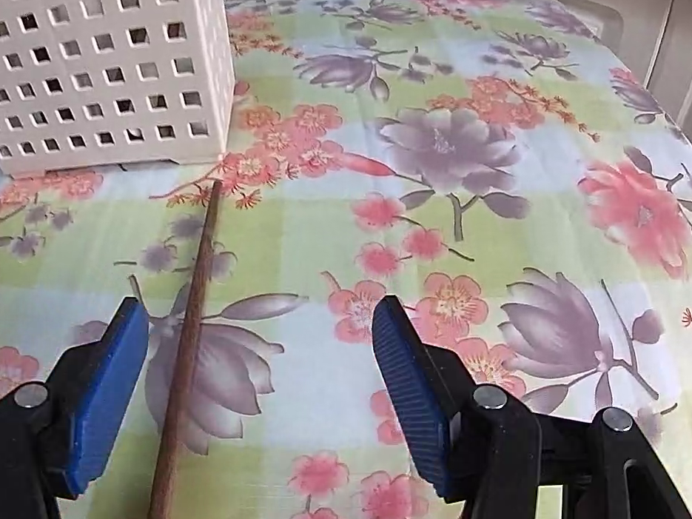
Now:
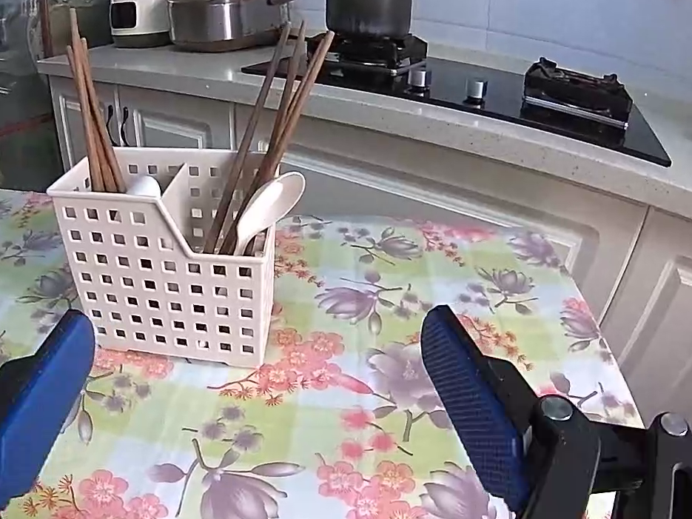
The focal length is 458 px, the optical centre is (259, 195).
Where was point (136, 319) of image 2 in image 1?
[39, 118]
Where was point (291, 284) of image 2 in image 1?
[259, 59]
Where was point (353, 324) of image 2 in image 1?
[350, 92]
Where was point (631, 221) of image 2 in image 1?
[656, 5]
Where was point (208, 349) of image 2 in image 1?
[143, 142]
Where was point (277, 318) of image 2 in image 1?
[243, 97]
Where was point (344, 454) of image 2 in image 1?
[368, 270]
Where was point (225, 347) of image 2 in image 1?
[166, 132]
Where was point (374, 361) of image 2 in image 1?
[388, 133]
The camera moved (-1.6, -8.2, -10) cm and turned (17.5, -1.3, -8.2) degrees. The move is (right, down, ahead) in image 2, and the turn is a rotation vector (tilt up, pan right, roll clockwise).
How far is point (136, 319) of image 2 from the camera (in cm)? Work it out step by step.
Match in image 1: (39, 118)
Lens distortion: too large to triangulate
Depth ~ 32.9 cm
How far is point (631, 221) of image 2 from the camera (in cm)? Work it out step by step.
Match in image 1: (656, 5)
Lens distortion: too large to triangulate
Depth ~ 48.5 cm
